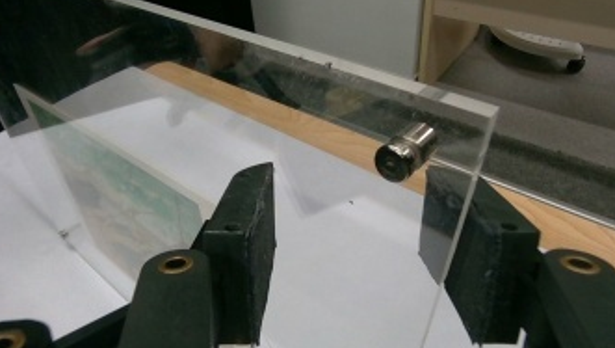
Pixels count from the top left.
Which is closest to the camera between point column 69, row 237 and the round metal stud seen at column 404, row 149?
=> The round metal stud seen at column 404, row 149
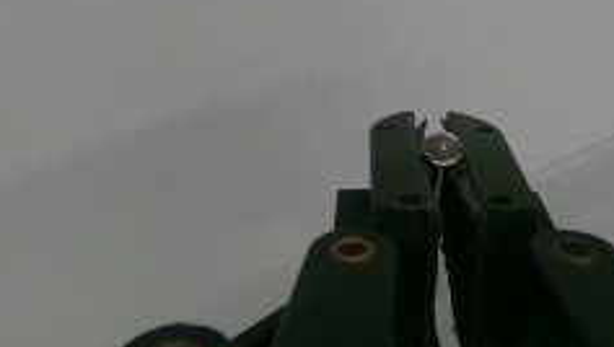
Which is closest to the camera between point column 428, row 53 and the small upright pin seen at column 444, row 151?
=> The small upright pin seen at column 444, row 151
